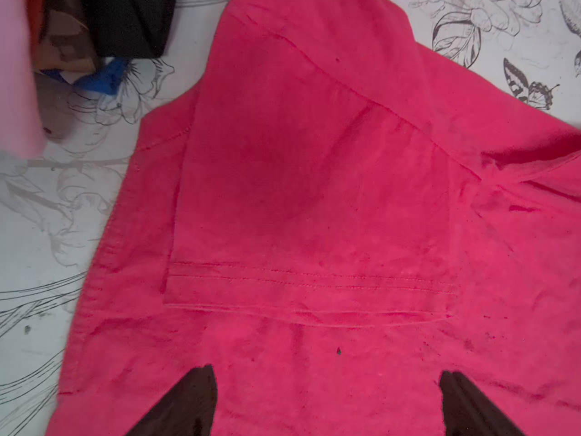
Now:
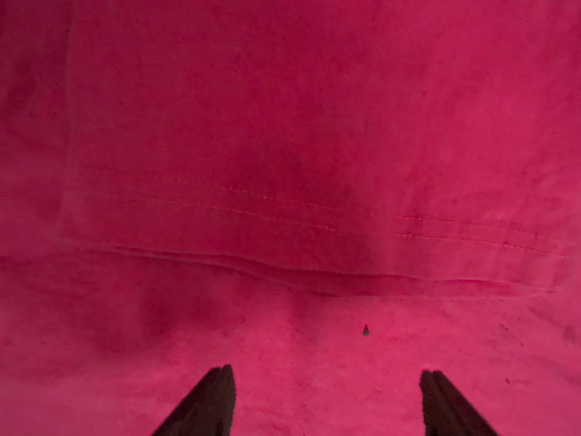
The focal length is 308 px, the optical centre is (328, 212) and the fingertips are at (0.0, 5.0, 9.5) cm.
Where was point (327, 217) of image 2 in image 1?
[312, 280]
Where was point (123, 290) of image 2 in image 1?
[193, 334]
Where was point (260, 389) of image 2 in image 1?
[275, 397]
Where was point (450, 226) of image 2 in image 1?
[381, 280]
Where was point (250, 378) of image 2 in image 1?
[268, 389]
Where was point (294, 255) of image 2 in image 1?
[295, 303]
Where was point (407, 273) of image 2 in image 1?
[359, 310]
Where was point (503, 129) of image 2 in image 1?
[403, 223]
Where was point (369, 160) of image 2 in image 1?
[332, 246]
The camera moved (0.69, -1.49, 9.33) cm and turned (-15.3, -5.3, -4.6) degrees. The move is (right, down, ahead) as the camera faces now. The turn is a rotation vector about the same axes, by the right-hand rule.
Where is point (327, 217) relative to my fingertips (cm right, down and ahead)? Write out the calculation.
Match in image 1: (312, 280)
Lens distortion: small, but non-square pixels can throw off triangulation
Depth by eye ≈ 11.7 cm
Right of the camera = (x − centre x) × depth ÷ focal length = (327 − 328) × 11.7 ÷ 308 = 0.0 cm
Down from the camera = (y − centre y) × depth ÷ focal length = (217 − 212) × 11.7 ÷ 308 = 0.2 cm
From the fingertips = (right, down, depth) − fingertips = (0.0, 0.2, 11.7) − (0.0, 5.0, 9.5) = (0.0, -4.8, 2.2) cm
If I closed now, would that point be between the fingertips? no
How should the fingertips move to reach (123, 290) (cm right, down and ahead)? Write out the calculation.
Match in image 1: (193, 334)
Lens distortion: small
With the camera's turn undone = (193, 334) rotated by (15.3, 5.3, 4.6) degrees = (227, 235)
Disparity in x = 227 − 123 = 104 px
Pixels from centre = 227 − 328 = -101 px
Depth = (focal length × move right − pixels from centre × move ahead) ÷ disparity = (308 × 0.69 − (-101) × 9.33) ÷ 104 = (212.52 − (-942.33)) ÷ 104 = 1154.85 ÷ 104 = 11.1 cm
Right of the camera = (x − centre x) × depth ÷ focal length = (123 − 328) × 11.1 ÷ 308 = -7.4 cm
Down from the camera = (y − centre y) × depth ÷ focal length = (290 − 212) × 11.1 ÷ 308 = 2.8 cm
From the fingertips = (right, down, depth) − fingertips = (-7.4, 2.8, 11.1) − (0.0, 5.0, 9.5) = (-7.4, -2.2, 1.6) cm
If I closed now, would that point be between the fingertips? no
